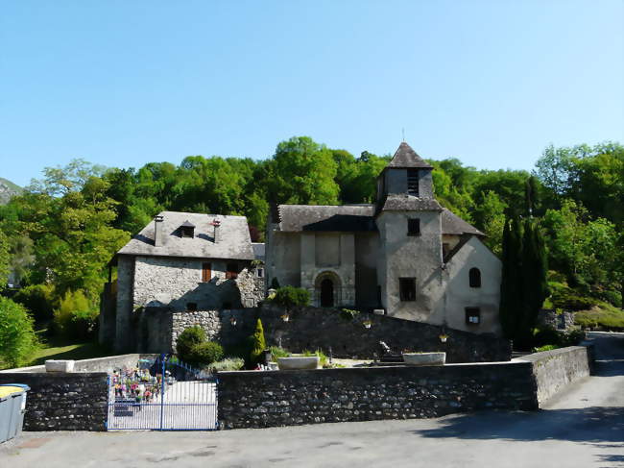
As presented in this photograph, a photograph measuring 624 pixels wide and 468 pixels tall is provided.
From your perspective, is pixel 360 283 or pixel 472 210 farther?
pixel 472 210

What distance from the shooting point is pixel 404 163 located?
34.5 metres

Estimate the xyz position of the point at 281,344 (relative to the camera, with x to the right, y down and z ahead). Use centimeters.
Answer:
(-164, 597, 2888)

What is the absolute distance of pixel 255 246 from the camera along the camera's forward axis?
5869 cm

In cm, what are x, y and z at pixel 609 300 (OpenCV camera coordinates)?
(2805, 625, 5038)

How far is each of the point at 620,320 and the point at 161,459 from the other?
42408mm

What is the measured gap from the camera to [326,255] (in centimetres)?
3519

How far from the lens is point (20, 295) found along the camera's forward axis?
53.5 m

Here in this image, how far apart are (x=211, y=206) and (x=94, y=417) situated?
59.1m

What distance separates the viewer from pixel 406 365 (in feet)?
50.9

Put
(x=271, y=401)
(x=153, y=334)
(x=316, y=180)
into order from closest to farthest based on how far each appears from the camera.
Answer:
(x=271, y=401) → (x=153, y=334) → (x=316, y=180)

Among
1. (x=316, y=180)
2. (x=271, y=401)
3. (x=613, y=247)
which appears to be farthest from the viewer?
(x=316, y=180)

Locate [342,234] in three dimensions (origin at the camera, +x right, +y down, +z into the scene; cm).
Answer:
(201, 0, 3547)

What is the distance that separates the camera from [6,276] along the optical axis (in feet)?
155

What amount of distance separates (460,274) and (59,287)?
118ft

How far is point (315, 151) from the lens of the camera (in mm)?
74188

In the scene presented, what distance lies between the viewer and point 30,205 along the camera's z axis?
51.8 metres

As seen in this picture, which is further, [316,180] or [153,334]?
[316,180]

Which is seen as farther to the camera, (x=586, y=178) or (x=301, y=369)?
(x=586, y=178)

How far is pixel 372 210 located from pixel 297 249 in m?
6.67

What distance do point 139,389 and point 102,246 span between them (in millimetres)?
32025

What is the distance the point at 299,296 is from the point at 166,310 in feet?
28.5

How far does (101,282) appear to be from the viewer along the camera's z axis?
50625mm
